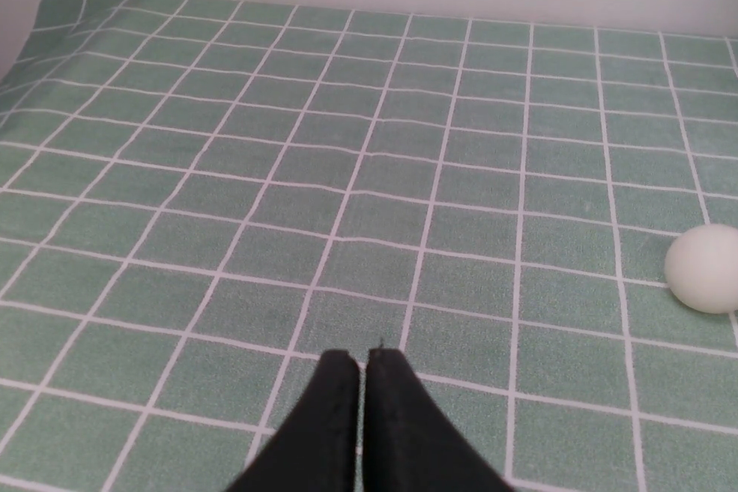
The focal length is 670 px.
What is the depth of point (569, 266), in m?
0.317
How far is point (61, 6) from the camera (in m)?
0.550
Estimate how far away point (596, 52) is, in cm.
46.7
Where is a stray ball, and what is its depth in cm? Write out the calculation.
Position in the image: (715, 268)
Edge pixels: (714, 224), (714, 314)
Size in the image = 314 − 224 = 90 px
Real size ≈ 3.8 cm
Depth = focal length × real size ÷ size in the image = 670 × 3.8 ÷ 90 = 28.3 cm
